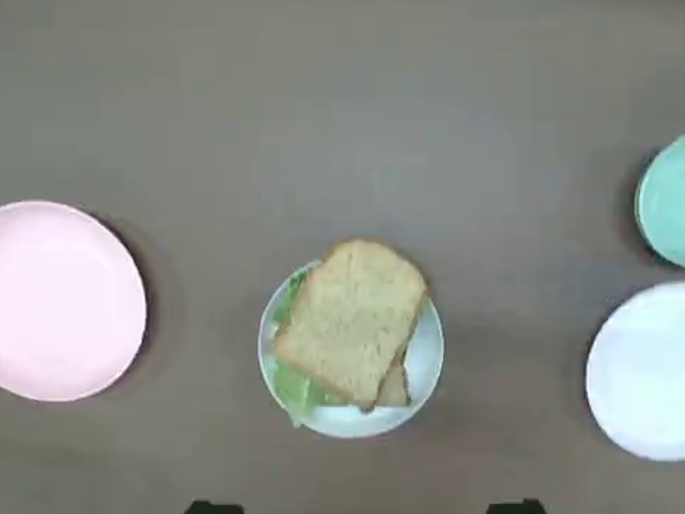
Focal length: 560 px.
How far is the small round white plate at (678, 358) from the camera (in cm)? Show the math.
Real size ≈ 18.4 cm
Opposite edges: (677, 283), (677, 459)
Size in pixels = 459 − 283 = 176 px
Depth = focal length × real size ÷ size in pixels = 560 × 18.4 ÷ 176 = 58.5 cm
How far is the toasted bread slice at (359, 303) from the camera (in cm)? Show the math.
Real size ≈ 13.8 cm
Opposite edges: (318, 382), (389, 248)
Size in pixels = √((389 − 318)² + (382 − 248)²) = 152 px
Depth = focal length × real size ÷ size in pixels = 560 × 13.8 ÷ 152 = 50.8 cm
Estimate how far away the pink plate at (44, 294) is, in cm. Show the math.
Real size ≈ 19.8 cm
Opposite edges: (44, 201), (44, 400)
Size in pixels = 400 − 201 = 199 px
Depth = focal length × real size ÷ size in pixels = 560 × 19.8 ÷ 199 = 55.7 cm
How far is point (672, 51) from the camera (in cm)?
53.0
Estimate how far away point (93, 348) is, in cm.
57.5
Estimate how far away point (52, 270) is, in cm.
56.3
